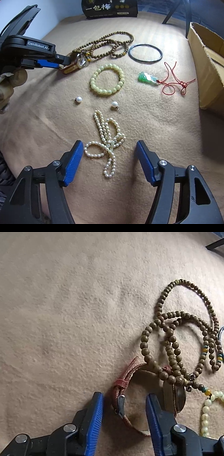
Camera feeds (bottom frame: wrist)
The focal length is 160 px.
The difference in camera distance, point (190,276) minus the wristwatch at (122,402), is 9.5 cm.
The difference in camera distance, point (200,333) minus point (16,334), is 4.4 cm.
The difference in camera distance, point (59,356) minus point (76,437), is 5.6 cm.
Point (76,437) lies at a distance from the wristwatch at (122,402) of about 4.7 cm.
